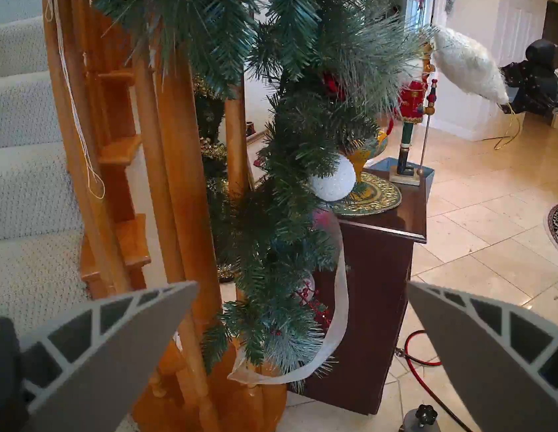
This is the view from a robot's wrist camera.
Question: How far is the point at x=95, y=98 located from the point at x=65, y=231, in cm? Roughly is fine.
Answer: 37 cm.

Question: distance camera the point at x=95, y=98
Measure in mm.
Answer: 838 mm.

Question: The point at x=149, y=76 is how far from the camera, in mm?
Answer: 324 mm.

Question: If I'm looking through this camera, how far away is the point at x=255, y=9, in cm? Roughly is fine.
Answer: 25 cm.

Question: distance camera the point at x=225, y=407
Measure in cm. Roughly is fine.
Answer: 79 cm.

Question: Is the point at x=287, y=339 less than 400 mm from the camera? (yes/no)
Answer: No.

